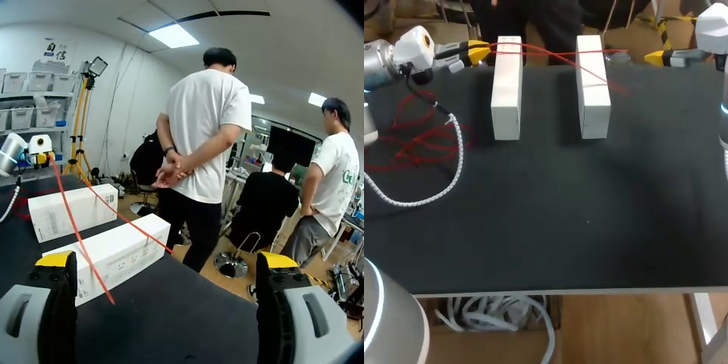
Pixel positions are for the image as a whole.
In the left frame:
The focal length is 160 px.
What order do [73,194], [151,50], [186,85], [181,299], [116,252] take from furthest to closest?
[151,50] > [186,85] > [73,194] > [181,299] > [116,252]

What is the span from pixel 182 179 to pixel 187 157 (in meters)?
0.12

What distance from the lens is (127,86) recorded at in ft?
7.85

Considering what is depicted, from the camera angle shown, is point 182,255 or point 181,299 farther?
point 182,255

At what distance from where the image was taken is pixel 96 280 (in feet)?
0.69

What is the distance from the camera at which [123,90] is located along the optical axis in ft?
7.75

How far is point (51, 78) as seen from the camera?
1.05 m

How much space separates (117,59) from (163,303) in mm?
3110

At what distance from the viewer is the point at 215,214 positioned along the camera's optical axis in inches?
30.96

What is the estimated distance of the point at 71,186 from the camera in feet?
2.00

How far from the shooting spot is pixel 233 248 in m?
1.75

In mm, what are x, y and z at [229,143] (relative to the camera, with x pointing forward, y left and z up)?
(632, -198, 158)

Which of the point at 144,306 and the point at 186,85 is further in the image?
the point at 186,85

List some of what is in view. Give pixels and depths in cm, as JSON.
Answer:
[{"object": "boxes", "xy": [110, 254], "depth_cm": 22.7}]

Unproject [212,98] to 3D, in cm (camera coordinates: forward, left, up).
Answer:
(62.8, -13.8, 36.3)

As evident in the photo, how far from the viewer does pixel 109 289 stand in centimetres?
24.8

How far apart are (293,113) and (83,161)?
5247 mm

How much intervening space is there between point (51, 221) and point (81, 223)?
0.10m
